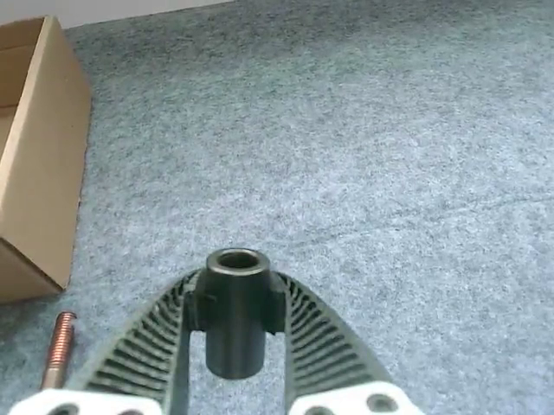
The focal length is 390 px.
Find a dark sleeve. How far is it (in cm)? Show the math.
Position in the image: (235, 333)
Opposite edges: (237, 248), (237, 379)
Size in pixels = 379 - 248 = 131 px
Actual size ≈ 3.9 cm
Distance = focal length * actual size / size in pixels = 390 * 3.9 / 131 = 11.6 cm
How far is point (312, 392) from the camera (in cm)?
8.0
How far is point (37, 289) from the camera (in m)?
0.211
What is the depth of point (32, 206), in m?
0.201
